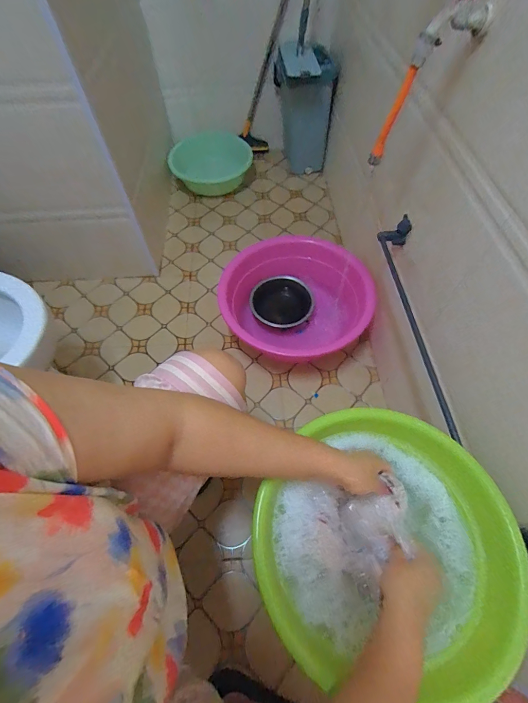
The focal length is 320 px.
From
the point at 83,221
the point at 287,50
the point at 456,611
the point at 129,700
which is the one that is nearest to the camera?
the point at 129,700

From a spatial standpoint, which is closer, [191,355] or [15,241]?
[191,355]

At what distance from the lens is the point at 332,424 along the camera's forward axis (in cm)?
50.9

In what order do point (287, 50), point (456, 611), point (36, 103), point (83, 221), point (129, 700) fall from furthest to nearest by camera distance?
point (287, 50), point (83, 221), point (36, 103), point (456, 611), point (129, 700)

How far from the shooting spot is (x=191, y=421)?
366 millimetres

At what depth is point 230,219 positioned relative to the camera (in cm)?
128.3

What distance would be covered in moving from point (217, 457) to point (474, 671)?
14.82 inches

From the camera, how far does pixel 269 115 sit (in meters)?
1.343

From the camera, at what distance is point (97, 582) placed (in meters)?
0.251

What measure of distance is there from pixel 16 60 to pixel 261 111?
3.104 feet

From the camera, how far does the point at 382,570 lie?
0.442m

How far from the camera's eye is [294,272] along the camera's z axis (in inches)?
41.82

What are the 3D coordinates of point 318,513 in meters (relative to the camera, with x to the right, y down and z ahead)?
(0.079, 0.235, 0.463)

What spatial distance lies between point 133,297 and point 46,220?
13.05 inches

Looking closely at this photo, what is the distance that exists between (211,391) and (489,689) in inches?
17.85

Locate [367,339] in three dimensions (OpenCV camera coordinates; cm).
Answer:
(33.0, -3.9, 101.6)

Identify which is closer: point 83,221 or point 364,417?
point 364,417

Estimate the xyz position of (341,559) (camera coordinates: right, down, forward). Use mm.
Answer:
(106, 285, 437)

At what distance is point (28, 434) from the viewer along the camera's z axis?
0.216m

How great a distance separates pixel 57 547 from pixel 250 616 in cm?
62.3

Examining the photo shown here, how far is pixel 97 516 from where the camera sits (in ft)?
0.899

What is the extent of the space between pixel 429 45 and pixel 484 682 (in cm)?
84.4

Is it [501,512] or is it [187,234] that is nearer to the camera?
[501,512]
